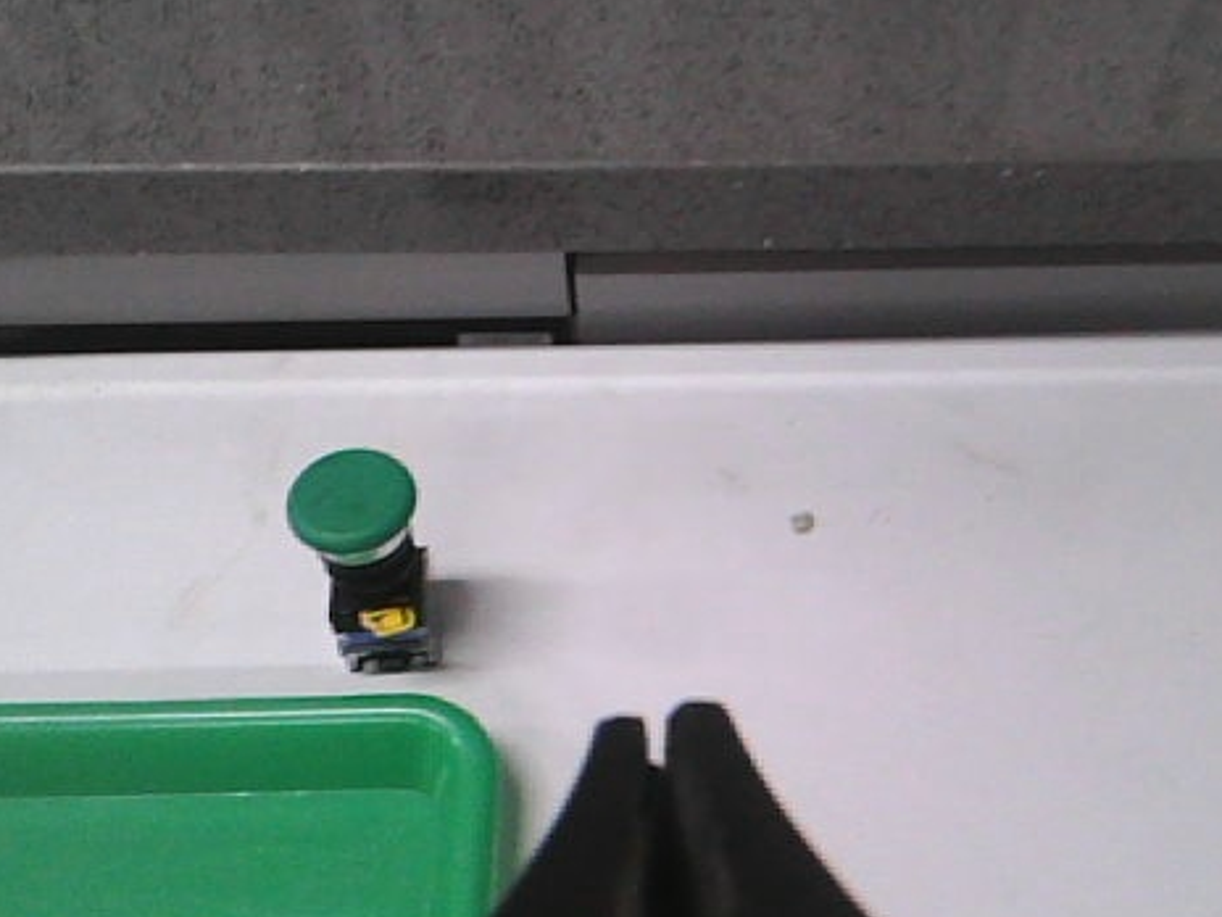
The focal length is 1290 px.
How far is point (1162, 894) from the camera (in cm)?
38.5
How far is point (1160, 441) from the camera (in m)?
0.497
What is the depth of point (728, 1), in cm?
52.4
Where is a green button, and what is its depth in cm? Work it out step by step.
Position in the image: (351, 496)
Edges: (288, 503), (414, 503)
Span in the image = 414 - 288 = 126 px
Real span ≈ 3.7 cm
Distance = focal length · real span / span in the image = 1290 · 3.7 / 126 = 37.9 cm
